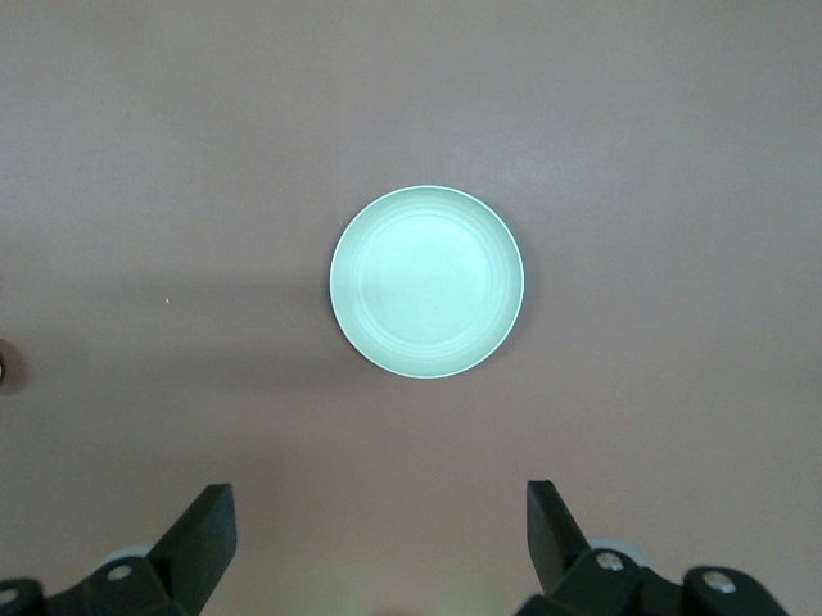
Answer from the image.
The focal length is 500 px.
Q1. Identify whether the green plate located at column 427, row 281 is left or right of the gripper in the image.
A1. Confirmed: right.

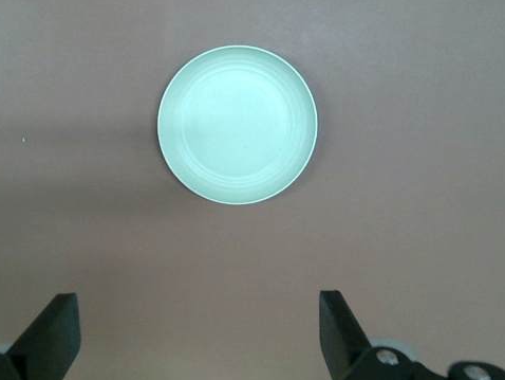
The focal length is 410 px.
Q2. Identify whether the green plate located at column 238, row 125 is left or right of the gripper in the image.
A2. Confirmed: right.

